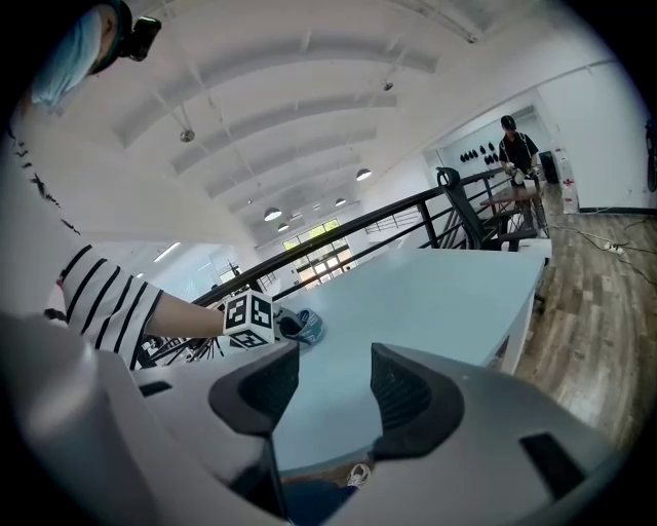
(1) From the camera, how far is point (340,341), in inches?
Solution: 14.9 inches from the camera.
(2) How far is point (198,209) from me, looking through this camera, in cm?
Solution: Looks like 331.4 centimetres.
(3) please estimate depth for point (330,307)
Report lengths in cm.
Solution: Its depth is about 60.0 centimetres.
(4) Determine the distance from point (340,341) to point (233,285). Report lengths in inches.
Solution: Looks like 34.9 inches.
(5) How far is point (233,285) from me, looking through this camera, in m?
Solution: I'd say 0.947 metres.
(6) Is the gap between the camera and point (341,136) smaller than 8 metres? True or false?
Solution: True
